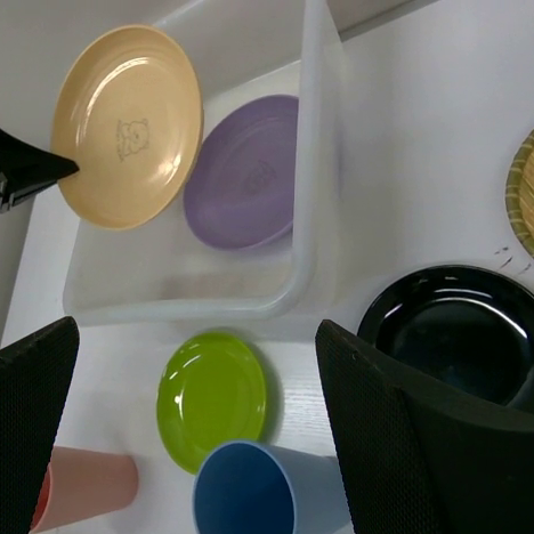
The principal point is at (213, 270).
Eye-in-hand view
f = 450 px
Along the camera's axes (x right, y up, z forward), how many mm is the blue cup from the gripper's fingertips in x, in y, and in z? Make each value positive if it lies on that axis's positive side of the fingertips.

[45, -165, 214]

